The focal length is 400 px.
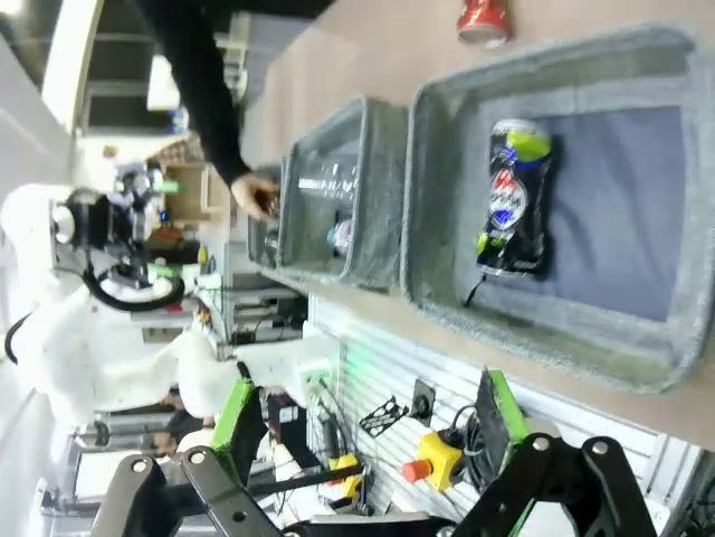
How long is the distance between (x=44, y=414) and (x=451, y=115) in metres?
4.111

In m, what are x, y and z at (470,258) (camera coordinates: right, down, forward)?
(0.118, -0.018, 0.415)

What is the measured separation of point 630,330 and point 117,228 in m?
0.535

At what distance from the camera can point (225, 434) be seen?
10.9 cm

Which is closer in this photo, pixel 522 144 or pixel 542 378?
pixel 522 144

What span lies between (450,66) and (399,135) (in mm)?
114

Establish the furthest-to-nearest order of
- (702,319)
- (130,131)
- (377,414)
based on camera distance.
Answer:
(130,131), (377,414), (702,319)

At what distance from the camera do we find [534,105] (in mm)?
327

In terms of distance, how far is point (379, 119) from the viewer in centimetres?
43.0

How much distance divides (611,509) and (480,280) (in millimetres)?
347

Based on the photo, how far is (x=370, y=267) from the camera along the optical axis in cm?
44.7

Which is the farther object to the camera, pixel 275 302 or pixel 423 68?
pixel 275 302

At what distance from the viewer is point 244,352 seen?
0.965 m

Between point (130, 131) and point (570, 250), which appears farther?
point (130, 131)

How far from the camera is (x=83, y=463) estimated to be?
288.4 centimetres

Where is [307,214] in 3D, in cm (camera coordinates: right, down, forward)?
(-8.8, -10.7, 69.3)

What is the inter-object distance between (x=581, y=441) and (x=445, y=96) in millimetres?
440

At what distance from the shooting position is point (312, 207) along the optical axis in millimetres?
693

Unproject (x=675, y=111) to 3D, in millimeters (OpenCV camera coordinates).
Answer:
(231, -120, 214)

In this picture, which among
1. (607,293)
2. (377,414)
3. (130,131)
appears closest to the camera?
(607,293)

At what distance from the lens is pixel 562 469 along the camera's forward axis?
9.0 centimetres

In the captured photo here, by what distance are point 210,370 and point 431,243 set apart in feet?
2.216

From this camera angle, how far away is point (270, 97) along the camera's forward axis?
3.429ft
